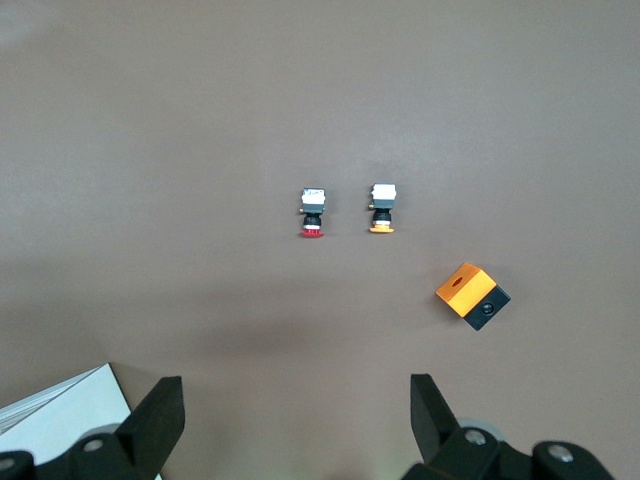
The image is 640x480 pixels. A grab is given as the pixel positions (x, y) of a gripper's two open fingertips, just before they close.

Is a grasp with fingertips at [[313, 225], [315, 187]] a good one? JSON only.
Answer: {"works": false, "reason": "finger_hits_object"}

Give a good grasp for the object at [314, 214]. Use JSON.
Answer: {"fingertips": [[297, 212], [329, 213]]}

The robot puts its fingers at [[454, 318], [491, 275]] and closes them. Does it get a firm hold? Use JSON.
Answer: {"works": true}

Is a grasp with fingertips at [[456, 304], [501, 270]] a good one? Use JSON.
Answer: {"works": false, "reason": "finger_hits_object"}

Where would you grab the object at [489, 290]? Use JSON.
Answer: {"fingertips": [[448, 311], [496, 280]]}

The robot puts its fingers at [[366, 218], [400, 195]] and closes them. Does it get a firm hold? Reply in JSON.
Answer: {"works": true}

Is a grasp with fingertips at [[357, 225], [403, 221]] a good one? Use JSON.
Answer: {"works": true}

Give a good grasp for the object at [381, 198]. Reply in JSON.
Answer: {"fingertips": [[365, 207], [397, 208]]}

